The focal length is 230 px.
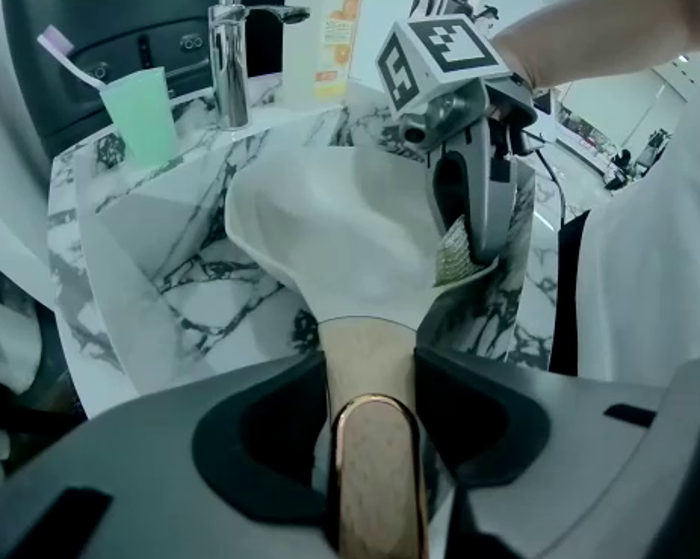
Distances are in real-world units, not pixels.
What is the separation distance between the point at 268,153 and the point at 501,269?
319 mm

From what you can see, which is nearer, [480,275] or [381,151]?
[480,275]

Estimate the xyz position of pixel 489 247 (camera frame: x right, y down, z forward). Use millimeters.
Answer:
(98, -21, 145)

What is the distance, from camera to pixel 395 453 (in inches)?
3.06

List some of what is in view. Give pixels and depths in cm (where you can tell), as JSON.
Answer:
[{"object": "pan handle", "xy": [377, 496]}, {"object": "tap", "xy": [232, 43]}, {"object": "soap bottle", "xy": [325, 5]}, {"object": "marble worktop", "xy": [180, 269], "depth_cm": 28.0}, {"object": "green cup", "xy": [141, 118]}]

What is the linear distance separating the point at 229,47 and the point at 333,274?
0.979 feet

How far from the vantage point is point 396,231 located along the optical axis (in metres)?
0.348

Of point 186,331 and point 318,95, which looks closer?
point 186,331

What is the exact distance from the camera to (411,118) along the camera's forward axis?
157 millimetres

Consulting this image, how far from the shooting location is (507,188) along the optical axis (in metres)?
0.130

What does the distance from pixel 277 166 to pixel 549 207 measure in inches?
13.64

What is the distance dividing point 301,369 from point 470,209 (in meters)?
0.148

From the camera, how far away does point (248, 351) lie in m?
0.247

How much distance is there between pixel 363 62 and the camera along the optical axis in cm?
38.9

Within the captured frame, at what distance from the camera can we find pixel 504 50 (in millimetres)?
110

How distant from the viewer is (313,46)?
0.211m

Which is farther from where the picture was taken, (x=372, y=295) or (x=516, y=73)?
(x=372, y=295)

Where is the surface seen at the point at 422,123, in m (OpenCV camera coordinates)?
(0.059, -0.128, 0.155)
